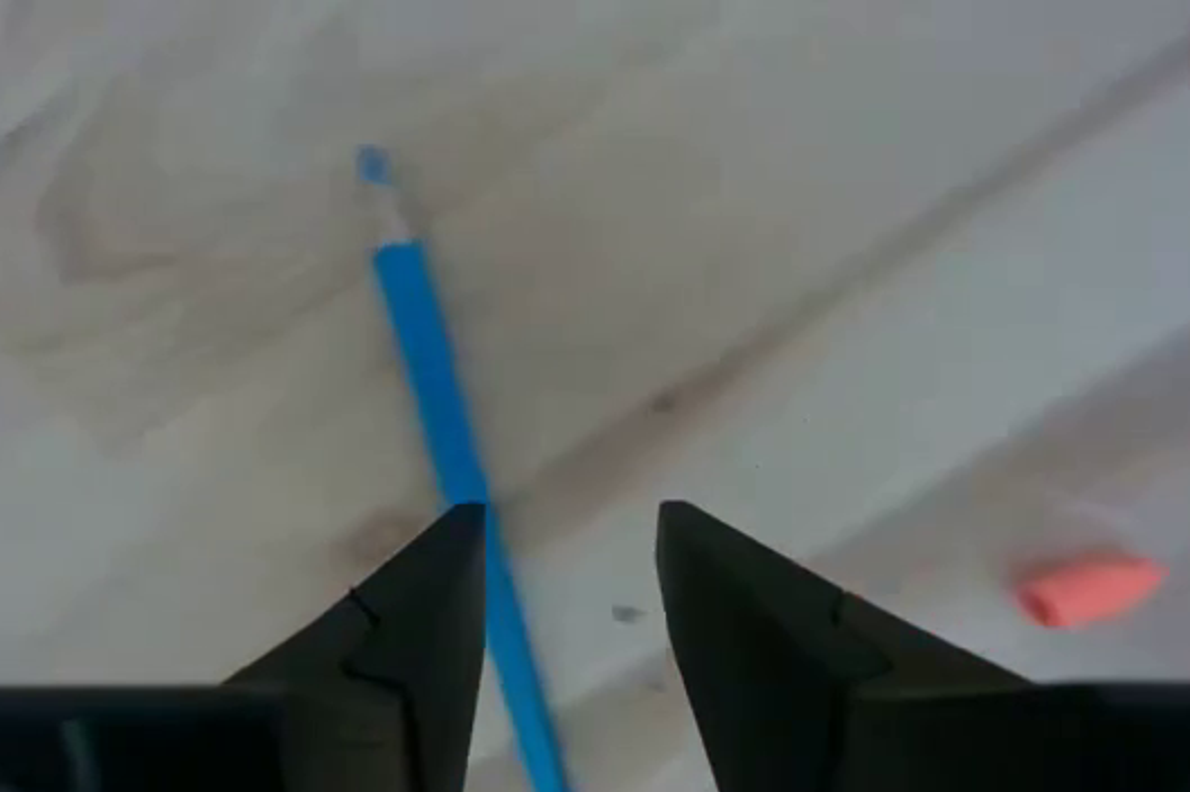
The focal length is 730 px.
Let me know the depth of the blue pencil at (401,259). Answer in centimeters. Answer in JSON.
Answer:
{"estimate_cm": 11.6}
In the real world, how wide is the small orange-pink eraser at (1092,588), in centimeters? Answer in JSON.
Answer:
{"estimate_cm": 1.2}
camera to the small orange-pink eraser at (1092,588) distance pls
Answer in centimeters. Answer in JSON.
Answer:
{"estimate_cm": 13.9}
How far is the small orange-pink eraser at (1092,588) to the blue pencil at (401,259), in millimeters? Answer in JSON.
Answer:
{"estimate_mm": 144}
